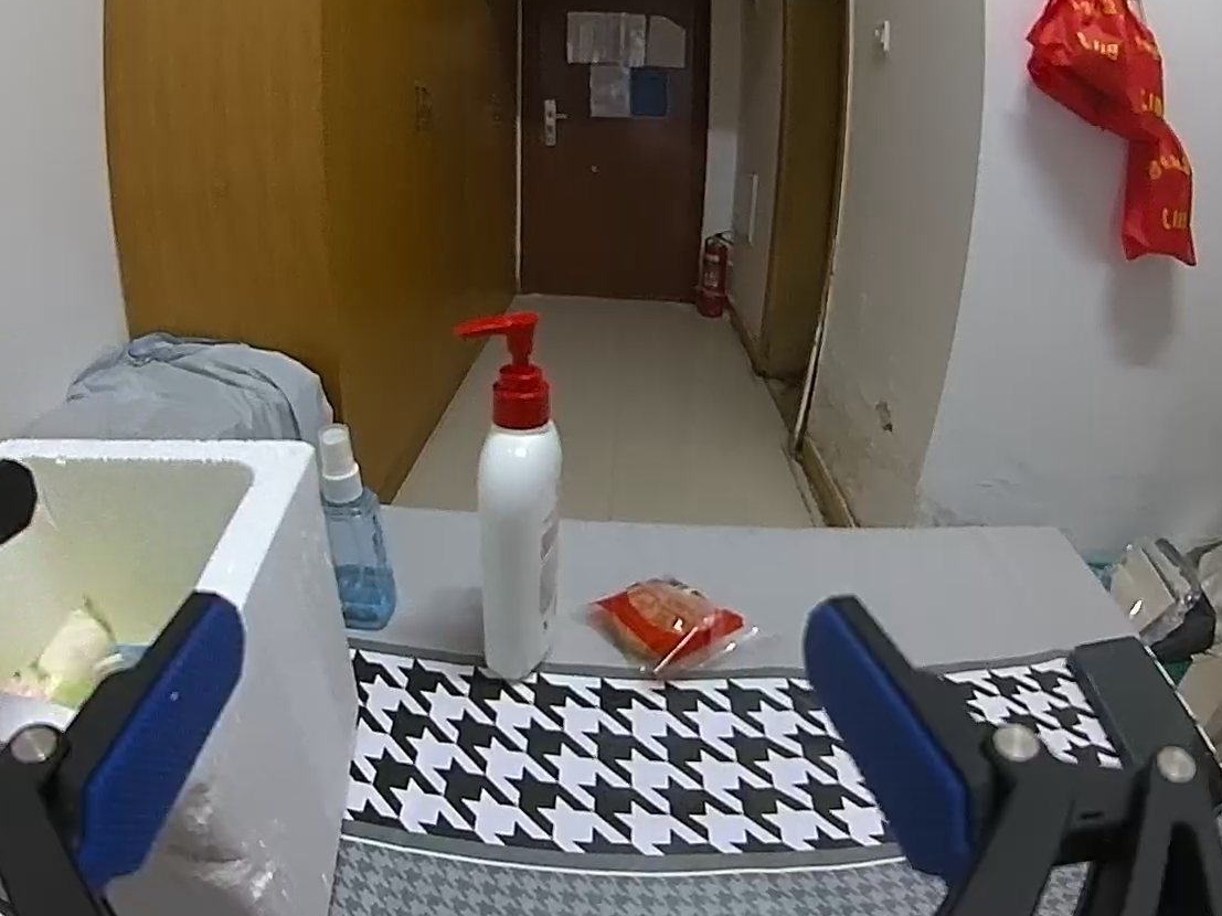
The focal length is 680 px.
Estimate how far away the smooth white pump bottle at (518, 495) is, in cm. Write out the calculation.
Real span ≈ 3.8 cm
Opposite edges: (478, 499), (557, 492)
Span in the image = sqrt((557 - 478)^2 + (499 - 492)^2) = 79 px
Depth = focal length * real span / span in the image = 680 * 3.8 / 79 = 32.7 cm
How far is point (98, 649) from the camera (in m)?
0.246
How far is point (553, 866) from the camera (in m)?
0.247
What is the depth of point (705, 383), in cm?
269.7
